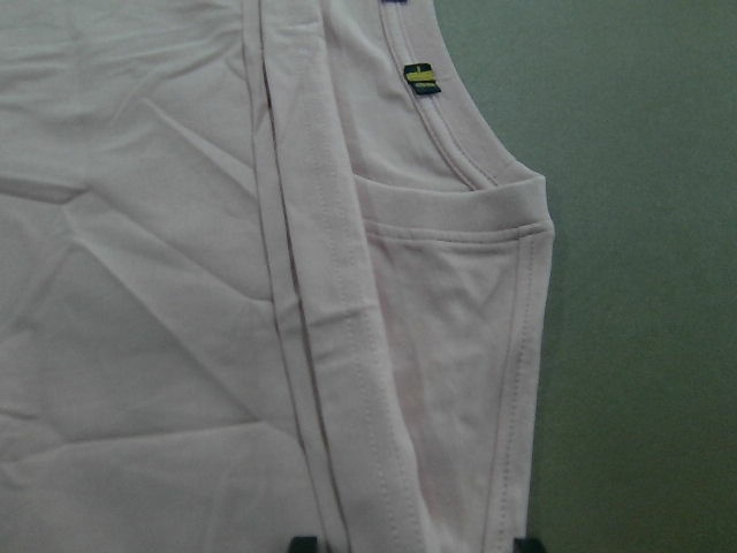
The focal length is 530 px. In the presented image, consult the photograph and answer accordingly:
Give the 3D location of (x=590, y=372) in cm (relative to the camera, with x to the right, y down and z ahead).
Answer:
(7.3, 3.2, 17.6)

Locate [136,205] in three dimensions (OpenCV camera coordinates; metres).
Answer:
(-0.085, -0.025, 0.193)

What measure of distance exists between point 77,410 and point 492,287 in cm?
14.0

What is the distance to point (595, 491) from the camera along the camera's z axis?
0.530 feet

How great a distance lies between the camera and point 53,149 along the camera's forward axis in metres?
0.201

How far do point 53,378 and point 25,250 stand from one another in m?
0.049

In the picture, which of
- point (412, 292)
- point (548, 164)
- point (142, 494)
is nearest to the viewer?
point (142, 494)

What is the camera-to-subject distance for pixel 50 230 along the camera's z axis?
0.188 m

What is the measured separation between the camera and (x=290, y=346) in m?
0.175

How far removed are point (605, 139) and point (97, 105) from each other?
0.203 m

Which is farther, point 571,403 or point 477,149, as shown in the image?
point 477,149

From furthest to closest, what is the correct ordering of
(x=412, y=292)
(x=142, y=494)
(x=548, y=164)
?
(x=548, y=164), (x=412, y=292), (x=142, y=494)

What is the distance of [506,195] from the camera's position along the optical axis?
0.200 m

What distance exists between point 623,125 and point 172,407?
0.201m

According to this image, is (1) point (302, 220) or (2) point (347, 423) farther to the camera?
(1) point (302, 220)

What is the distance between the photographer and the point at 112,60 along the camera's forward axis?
21.9cm

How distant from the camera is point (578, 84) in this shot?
0.225 meters

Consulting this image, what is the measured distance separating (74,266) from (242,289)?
0.059 metres

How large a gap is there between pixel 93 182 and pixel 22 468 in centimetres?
9.9

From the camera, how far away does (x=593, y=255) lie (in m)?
0.193

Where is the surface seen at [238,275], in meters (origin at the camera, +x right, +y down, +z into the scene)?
(-0.045, 0.000, 0.184)

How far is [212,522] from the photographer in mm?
153

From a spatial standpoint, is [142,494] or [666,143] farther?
[666,143]
